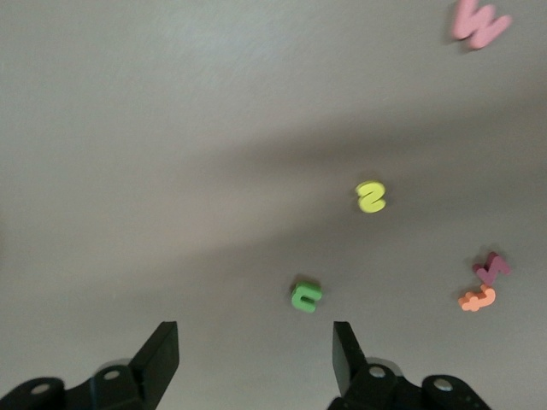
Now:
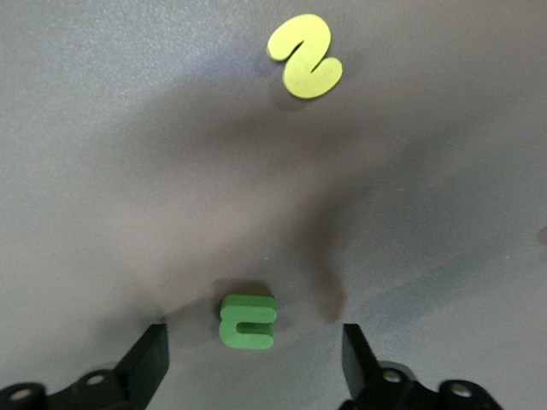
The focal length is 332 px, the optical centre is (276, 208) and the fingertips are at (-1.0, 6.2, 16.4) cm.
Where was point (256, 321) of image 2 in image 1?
[311, 297]
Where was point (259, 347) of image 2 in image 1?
[307, 310]
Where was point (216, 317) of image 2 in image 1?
[290, 291]
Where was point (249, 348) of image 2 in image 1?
[303, 309]
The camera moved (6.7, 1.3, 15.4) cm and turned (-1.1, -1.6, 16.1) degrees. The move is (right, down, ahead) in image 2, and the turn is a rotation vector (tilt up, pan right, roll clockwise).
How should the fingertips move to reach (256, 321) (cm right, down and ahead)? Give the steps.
In image 1: (311, 297)
Lens distortion: small
Corrected for the turn = (311, 297) rotated by (1.1, 1.6, -16.1) degrees = (343, 276)
Shift in x = 343 - 256 = 87 px
Pixels from centre = 343 - 276 = 67 px
Depth = (focal length * move right - pixels from centre * move ahead) / shift = (332 * 6.7 - 67 * 15.4) / 87 = (2224.4 - 1031.8) / 87 = 1192.6 / 87 = 13.7 cm
Right of the camera = (x - centre x) * depth / focal length = (256 - 276) * 13.7 / 332 = -0.8 cm
Down from the camera = (y - centre y) * depth / focal length = (321 - 208) * 13.7 / 332 = 4.7 cm
Offset = (right, down, depth) - fingertips = (-0.8, 4.7, 13.7) - (-1.0, 6.2, 16.4) = (0.2, -1.5, -2.7) cm
Between the fingers? maybe
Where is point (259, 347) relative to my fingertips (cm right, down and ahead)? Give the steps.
In image 1: (307, 310)
Lens distortion: small
Corrected for the turn = (307, 310) rotated by (1.1, 1.6, -16.1) degrees = (342, 290)
Shift in x = 342 - 259 = 83 px
Pixels from centre = 342 - 276 = 66 px
Depth = (focal length * move right - pixels from centre * move ahead) / shift = (332 * 6.7 - 66 * 15.4) / 83 = (2224.4 - 1016.4) / 83 = 1208 / 83 = 14.6 cm
Right of the camera = (x - centre x) * depth / focal length = (259 - 276) * 14.6 / 332 = -0.7 cm
Down from the camera = (y - centre y) * depth / focal length = (347 - 208) * 14.6 / 332 = 6.1 cm
Offset = (right, down, depth) - fingertips = (-0.7, 6.1, 14.6) - (-1.0, 6.2, 16.4) = (0.3, -0.1, -1.8) cm
Between the fingers? yes
